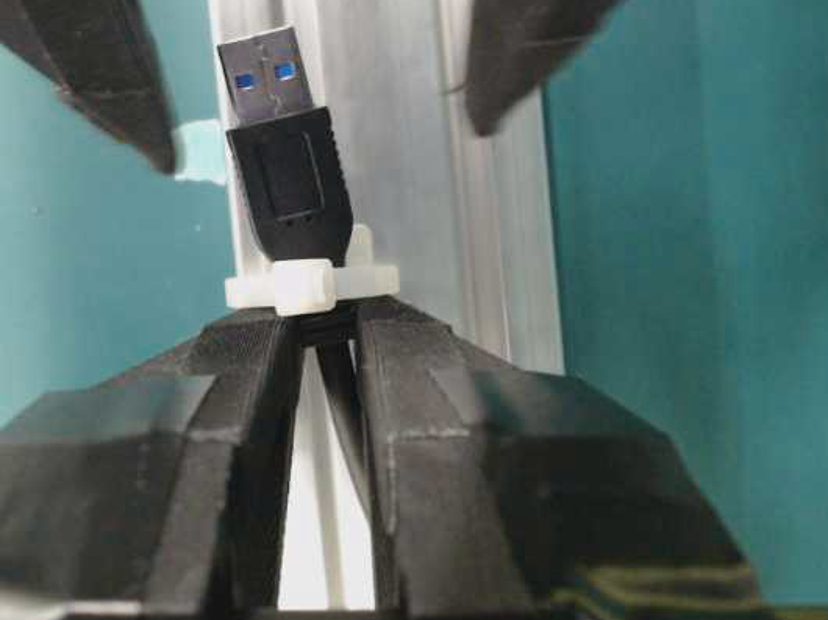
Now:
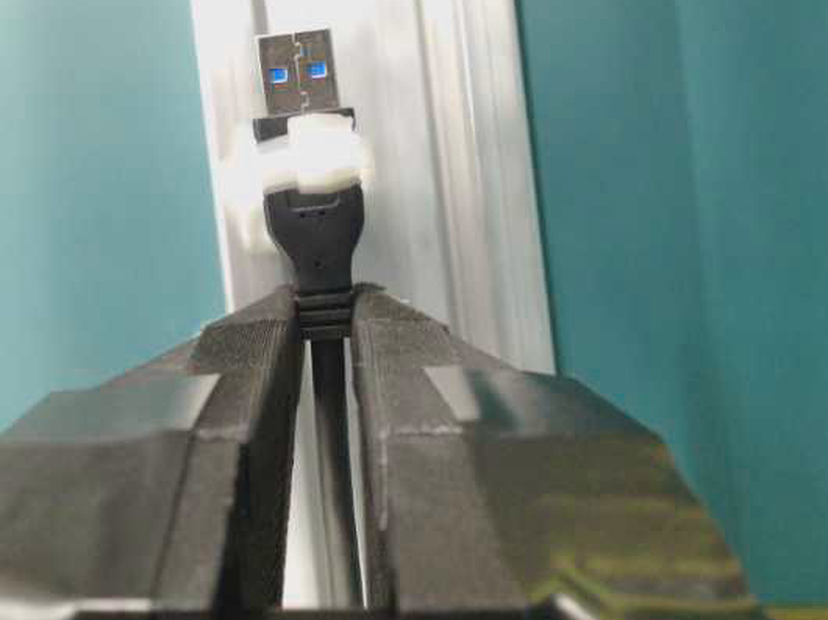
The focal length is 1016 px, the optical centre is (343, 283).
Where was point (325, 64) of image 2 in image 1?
moved
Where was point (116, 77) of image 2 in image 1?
out of view
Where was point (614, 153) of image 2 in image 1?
out of view
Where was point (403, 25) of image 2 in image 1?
out of view
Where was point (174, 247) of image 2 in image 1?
out of view
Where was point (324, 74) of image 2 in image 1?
moved
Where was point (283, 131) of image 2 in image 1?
moved
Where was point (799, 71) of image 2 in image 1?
out of view
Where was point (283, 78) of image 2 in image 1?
moved
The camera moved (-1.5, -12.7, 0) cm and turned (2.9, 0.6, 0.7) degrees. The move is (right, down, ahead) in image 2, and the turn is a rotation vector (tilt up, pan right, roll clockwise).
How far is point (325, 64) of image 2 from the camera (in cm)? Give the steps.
In image 1: it moved, so can't triangulate
Depth by eye ~ 15.9 cm
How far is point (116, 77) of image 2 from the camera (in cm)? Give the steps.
In image 1: out of view, so can't triangulate
Depth by eye ~ 20.9 cm
